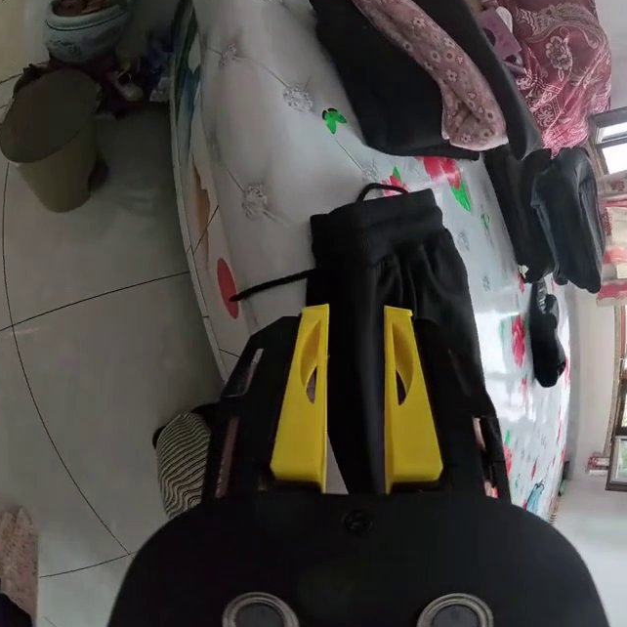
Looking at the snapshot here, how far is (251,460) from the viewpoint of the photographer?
0.066 m

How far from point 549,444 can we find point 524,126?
1.333 m

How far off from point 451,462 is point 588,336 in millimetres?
2146

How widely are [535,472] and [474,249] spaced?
3.100ft

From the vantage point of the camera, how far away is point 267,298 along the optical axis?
242mm

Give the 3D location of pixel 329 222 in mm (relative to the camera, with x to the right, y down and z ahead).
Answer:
(11, -68, 197)

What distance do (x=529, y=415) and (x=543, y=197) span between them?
2.003ft

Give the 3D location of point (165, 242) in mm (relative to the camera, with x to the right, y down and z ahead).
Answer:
(-491, -224, 829)

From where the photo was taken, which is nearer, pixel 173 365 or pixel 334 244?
pixel 334 244

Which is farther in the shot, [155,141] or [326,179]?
[155,141]

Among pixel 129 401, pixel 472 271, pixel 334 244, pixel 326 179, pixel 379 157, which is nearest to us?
pixel 334 244

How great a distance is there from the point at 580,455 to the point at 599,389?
26.52 inches

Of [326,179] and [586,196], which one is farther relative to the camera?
[586,196]

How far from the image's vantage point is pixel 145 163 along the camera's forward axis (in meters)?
0.780

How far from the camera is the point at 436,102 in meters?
0.216

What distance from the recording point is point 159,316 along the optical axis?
0.808 m

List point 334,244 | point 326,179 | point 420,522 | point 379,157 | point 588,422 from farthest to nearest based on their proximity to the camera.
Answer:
1. point 588,422
2. point 379,157
3. point 326,179
4. point 334,244
5. point 420,522

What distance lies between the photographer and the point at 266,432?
7.3cm

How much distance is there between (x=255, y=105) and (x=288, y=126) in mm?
39

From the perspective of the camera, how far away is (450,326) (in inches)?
9.88

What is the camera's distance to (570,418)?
140.8cm

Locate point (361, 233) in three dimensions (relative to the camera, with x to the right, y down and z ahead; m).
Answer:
(0.033, -0.056, 0.186)

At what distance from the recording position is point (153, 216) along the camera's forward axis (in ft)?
2.652
